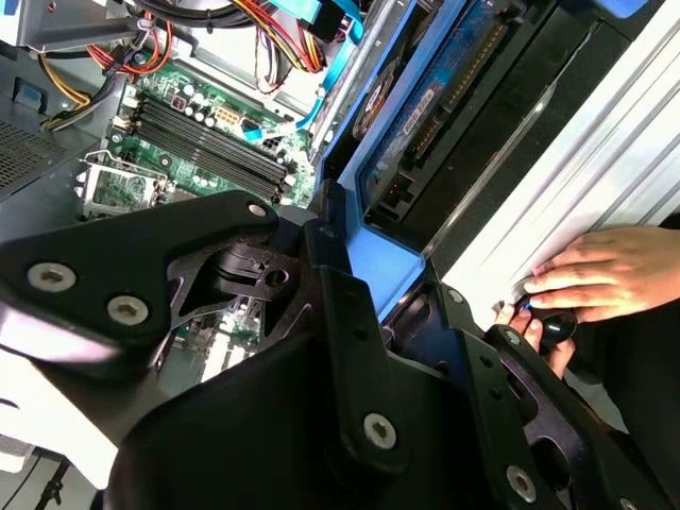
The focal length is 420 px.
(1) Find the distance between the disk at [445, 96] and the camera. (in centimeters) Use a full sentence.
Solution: Looking through the camera, the disk at [445, 96] is about 12.0 cm away.
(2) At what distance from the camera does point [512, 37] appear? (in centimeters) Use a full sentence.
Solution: The camera is separated from point [512, 37] by 11.0 cm.
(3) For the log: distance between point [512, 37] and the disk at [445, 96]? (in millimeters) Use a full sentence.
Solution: The distance of point [512, 37] from the disk at [445, 96] is about 22 mm.
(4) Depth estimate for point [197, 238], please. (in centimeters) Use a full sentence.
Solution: The depth of point [197, 238] is 8.9 cm.
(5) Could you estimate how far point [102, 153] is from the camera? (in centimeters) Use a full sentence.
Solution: Point [102, 153] is at a depth of 36.6 cm.
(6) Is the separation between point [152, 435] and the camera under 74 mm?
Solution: yes
